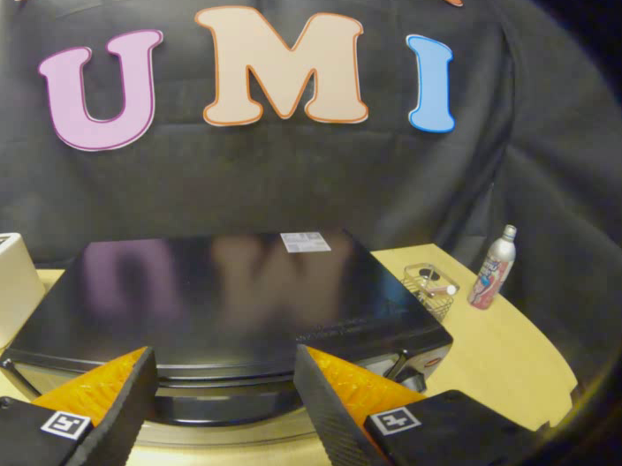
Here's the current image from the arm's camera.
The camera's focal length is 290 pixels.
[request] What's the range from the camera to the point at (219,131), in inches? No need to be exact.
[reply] 20 in
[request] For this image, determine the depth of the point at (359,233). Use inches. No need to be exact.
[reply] 29 in
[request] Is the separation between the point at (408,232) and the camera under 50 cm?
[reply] No
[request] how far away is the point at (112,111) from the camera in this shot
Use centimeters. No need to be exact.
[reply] 42 cm
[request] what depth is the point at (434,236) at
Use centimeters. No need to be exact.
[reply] 84 cm
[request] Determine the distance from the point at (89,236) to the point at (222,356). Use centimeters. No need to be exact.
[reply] 59 cm
